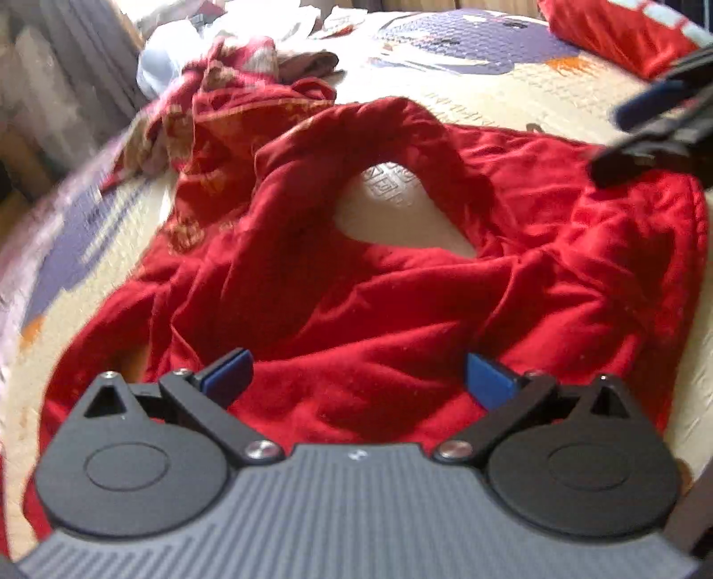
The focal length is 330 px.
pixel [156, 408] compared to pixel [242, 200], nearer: Pixel [156, 408].
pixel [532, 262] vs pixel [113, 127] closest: Pixel [532, 262].
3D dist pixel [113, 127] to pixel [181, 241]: 157.3 cm.
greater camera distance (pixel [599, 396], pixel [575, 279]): Pixel [575, 279].
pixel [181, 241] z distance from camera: 27.0 cm.
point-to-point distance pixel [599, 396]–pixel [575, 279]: 7.9 cm.
